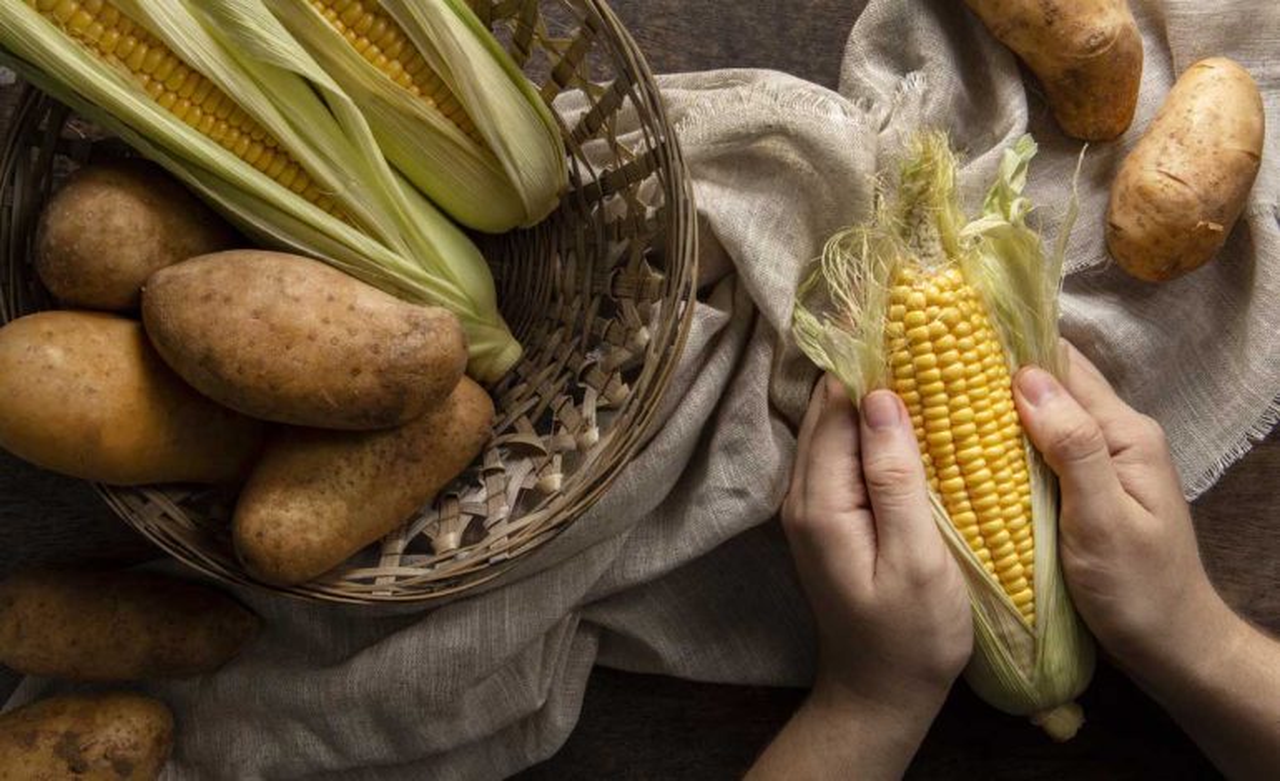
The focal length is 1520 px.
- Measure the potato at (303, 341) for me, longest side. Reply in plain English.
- The longest visible dimension of the potato at (303, 341) is 0.135 meters.
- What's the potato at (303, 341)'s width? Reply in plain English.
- In reality, the potato at (303, 341) is 0.067 meters wide.
